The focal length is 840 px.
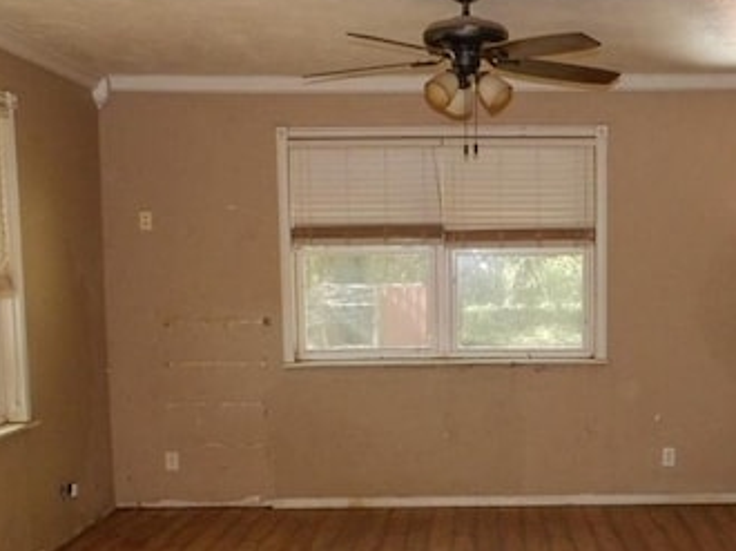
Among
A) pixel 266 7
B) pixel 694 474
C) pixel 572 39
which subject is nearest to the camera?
pixel 572 39

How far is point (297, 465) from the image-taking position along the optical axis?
18.0 feet

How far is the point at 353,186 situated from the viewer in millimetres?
5477

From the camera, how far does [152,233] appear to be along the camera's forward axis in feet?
18.5

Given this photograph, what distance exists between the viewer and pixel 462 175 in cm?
537

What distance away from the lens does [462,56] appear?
3.36m

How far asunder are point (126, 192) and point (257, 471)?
196 cm

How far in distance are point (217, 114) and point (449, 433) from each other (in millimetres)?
2490

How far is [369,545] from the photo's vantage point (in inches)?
183

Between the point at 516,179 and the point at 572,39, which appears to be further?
the point at 516,179

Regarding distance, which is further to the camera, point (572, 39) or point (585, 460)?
point (585, 460)

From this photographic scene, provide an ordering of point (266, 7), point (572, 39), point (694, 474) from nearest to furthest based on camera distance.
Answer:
point (572, 39) < point (266, 7) < point (694, 474)

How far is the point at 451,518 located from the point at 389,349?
1163 mm

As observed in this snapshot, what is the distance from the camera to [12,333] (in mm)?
4601

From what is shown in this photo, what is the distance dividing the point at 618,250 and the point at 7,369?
3540mm

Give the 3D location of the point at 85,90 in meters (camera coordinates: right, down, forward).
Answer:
(-1.67, -1.10, 5.53)

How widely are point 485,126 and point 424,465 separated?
7.23ft

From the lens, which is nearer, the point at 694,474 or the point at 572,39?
the point at 572,39

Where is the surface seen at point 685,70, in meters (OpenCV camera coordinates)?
(1.95, -1.26, 5.05)

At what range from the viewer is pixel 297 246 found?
217 inches

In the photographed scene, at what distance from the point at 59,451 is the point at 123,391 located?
755 mm

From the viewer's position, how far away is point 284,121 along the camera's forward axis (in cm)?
552

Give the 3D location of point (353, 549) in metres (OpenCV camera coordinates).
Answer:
(-0.08, 1.52, 4.57)
